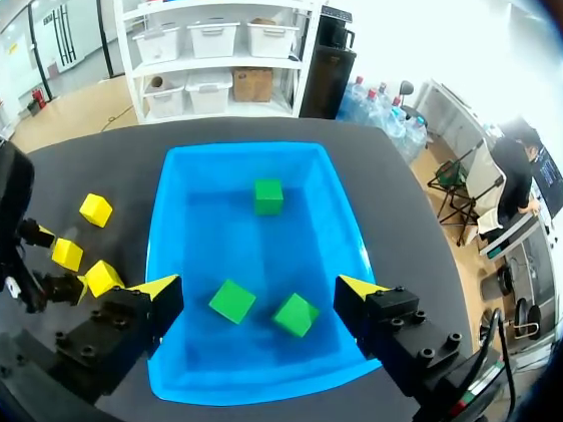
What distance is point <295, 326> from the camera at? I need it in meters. approx. 0.155 meters
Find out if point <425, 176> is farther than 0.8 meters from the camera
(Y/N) Y
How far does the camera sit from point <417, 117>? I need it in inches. approx. 45.6 inches
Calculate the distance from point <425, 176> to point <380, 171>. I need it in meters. approx. 1.651 meters
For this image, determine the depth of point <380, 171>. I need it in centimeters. approx. 33.1 centimeters
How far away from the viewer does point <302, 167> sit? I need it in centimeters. approx. 24.5 centimeters
